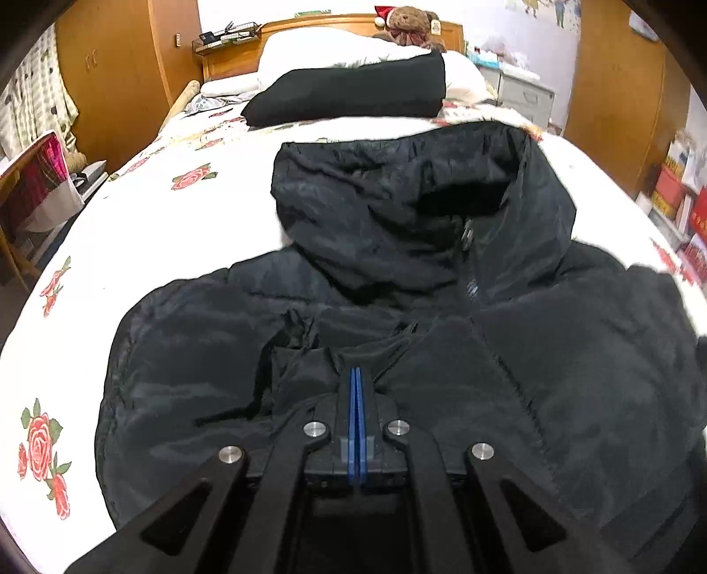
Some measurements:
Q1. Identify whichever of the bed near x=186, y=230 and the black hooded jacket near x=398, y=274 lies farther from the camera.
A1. The bed

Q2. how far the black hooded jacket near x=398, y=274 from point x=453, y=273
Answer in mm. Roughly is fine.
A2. 39 millimetres

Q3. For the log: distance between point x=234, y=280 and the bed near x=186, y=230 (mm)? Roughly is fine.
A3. 186 millimetres

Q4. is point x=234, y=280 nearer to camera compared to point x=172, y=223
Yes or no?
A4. Yes

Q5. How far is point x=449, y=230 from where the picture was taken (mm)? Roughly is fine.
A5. 172 millimetres

